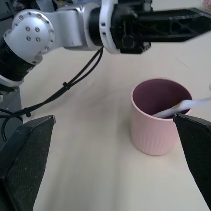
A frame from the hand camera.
the mug at <154, 119> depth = 8 inches
depth gap the surface at <138, 176> vs the surface at <151, 117> = 2 inches
the surface at <96, 177> observed depth = 10 inches
depth at the surface at <196, 169> = 3 inches
spatial distance the surface at <174, 15> to the mug at <154, 119> = 4 inches
larger camera distance the surface at <72, 141> or the surface at <174, 15> = the surface at <72, 141>
distance the surface at <196, 169> to the surface at <96, 177> = 8 inches
